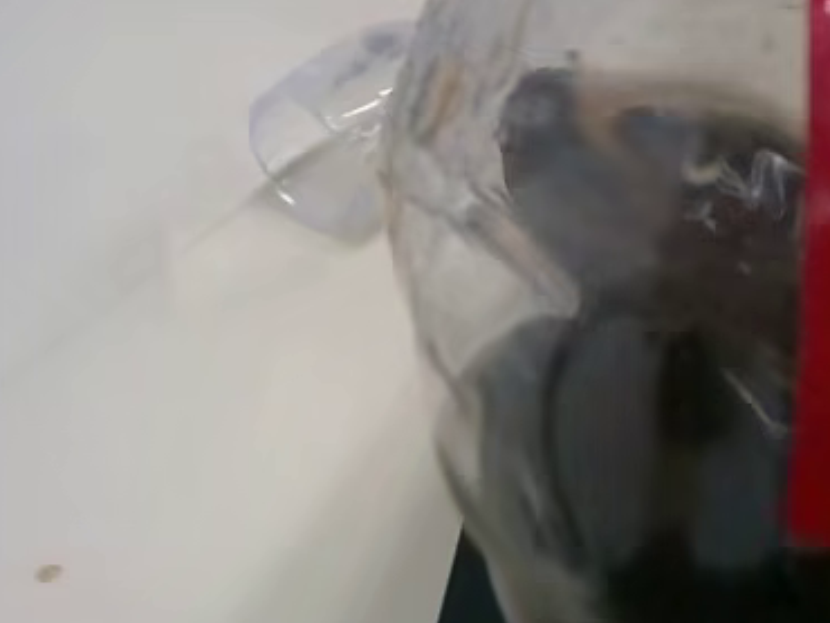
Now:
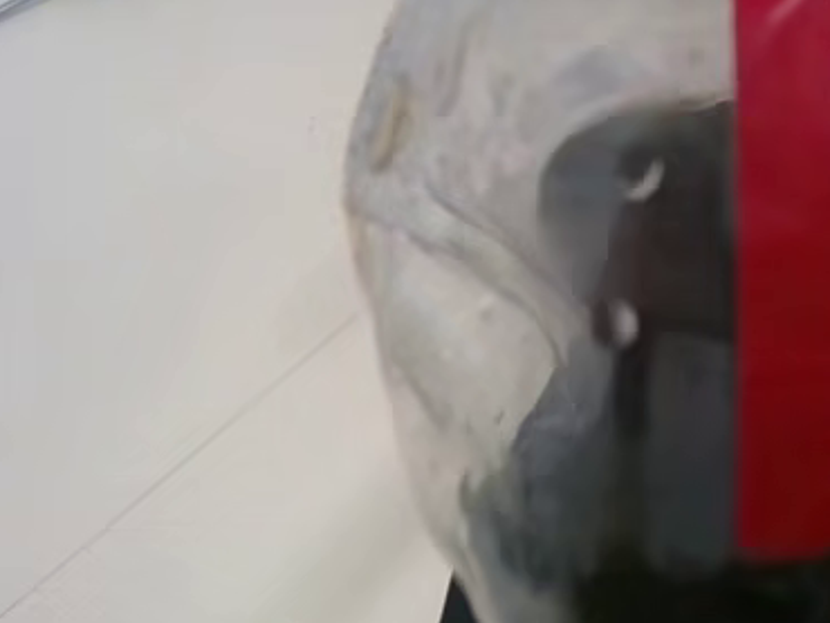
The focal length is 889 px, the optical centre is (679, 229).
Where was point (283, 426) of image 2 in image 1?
[69, 382]
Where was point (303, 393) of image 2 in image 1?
[93, 350]
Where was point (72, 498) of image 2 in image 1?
out of view
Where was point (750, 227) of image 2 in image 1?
moved
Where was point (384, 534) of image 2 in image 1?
[164, 477]
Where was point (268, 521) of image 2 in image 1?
[45, 470]
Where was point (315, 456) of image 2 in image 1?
[100, 408]
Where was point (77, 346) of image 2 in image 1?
out of view
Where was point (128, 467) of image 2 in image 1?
out of view
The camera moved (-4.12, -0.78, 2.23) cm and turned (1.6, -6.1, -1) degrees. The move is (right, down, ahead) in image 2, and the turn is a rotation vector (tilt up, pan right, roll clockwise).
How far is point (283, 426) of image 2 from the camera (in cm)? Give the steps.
Match in image 1: (69, 382)
Lens distortion: too large to triangulate
Estimated depth ≈ 27.1 cm
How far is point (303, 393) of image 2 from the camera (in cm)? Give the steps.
Match in image 1: (93, 350)
Lens distortion: too large to triangulate
Estimated depth ≈ 28.2 cm
